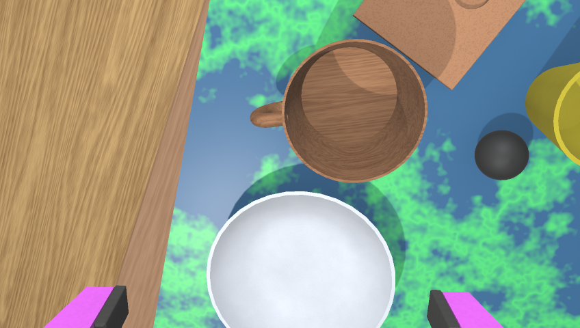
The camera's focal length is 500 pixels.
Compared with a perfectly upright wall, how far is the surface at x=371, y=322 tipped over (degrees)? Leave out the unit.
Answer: 32
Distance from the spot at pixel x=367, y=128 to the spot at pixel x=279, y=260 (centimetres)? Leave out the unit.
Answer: 14.4
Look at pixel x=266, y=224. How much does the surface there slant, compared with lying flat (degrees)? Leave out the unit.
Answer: 31
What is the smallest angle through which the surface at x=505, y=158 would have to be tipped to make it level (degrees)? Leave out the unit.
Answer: 10
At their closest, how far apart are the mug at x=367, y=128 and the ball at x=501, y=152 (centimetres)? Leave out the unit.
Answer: 6.6
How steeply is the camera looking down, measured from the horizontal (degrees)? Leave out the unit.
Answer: 75
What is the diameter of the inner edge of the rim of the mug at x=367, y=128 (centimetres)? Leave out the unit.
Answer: 8.8
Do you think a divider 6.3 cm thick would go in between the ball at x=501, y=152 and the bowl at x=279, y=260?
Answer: Yes.
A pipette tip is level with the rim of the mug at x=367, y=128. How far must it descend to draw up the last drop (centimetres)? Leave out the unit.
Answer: 9.6
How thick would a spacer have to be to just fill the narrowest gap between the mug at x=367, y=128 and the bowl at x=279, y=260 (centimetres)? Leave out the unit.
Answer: 3.4
